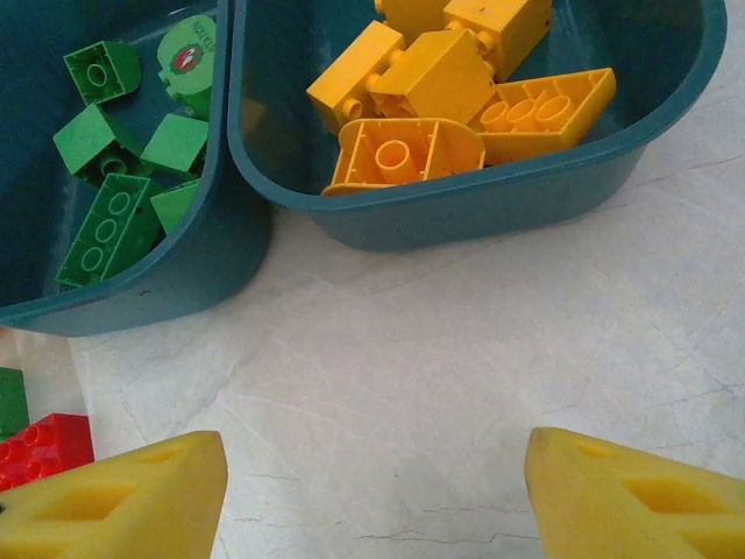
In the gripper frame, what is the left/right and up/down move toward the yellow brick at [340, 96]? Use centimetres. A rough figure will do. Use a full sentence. Aligning the claw with the yellow brick at [340, 96] in the end effector's frame takes 1 centimetre left and 6 centimetres up.
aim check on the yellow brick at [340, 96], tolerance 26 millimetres no
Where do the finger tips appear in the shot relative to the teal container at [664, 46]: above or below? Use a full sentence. In the shot, the finger tips are below the teal container at [664, 46].
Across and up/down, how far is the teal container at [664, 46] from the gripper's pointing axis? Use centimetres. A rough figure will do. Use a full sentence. The sideways and vertical offset from the gripper's axis to the teal container at [664, 46] is 10 centimetres right and 8 centimetres up.
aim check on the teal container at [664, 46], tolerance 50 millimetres no
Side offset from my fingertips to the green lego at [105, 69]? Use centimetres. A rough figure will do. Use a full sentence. The TCP must translate sideways to align with the green lego at [105, 69], by 17 centimetres left.
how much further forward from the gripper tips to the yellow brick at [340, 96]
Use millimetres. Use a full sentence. Counting only the direction the gripper points, the yellow brick at [340, 96] is ahead of the jaw tips by 152 millimetres.
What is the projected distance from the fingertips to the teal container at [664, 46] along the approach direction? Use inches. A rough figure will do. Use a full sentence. The approach-axis offset between the TCP and the teal container at [664, 46] is 4 inches.
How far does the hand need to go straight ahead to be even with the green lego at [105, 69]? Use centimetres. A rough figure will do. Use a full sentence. Only counting the approach direction, the green lego at [105, 69] is forward of the fingertip plane by 25 centimetres.
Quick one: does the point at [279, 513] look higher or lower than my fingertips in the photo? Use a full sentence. The point at [279, 513] is lower in the photo.
